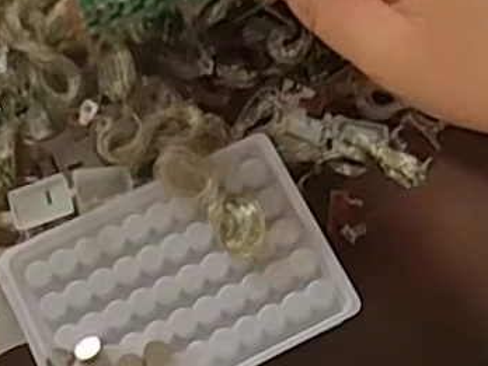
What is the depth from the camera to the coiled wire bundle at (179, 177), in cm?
35.0
